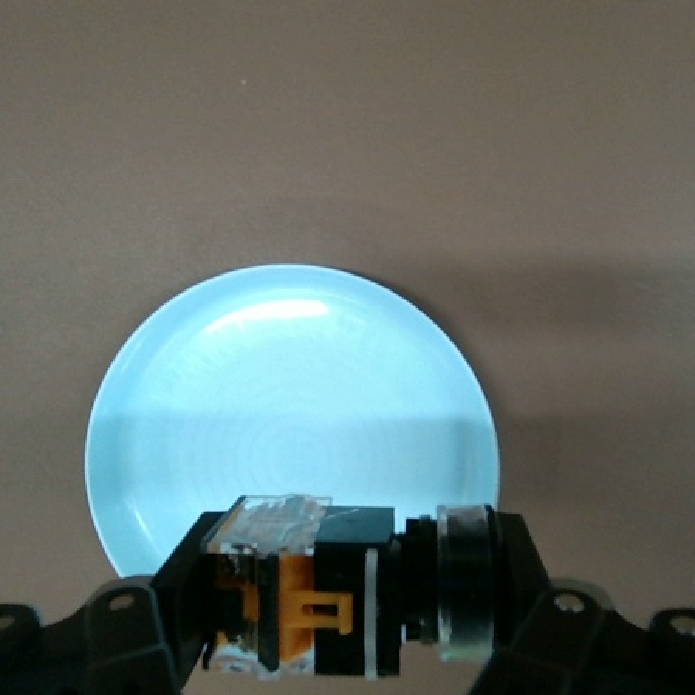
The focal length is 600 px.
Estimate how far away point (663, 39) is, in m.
0.270
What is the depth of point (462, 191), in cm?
27.5
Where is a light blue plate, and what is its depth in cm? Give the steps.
Position in the image: (285, 403)
Endpoints: (86, 441), (473, 371)
Size in pixels = √((473 - 86)² + (441 - 371)²) = 393 px
True size ≈ 17.5 cm
Distance from the camera = focal length · true size / size in pixels = 600 · 17.5 / 393 = 26.7 cm
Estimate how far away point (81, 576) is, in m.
0.290
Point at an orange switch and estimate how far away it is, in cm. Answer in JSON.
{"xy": [316, 598], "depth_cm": 12.4}
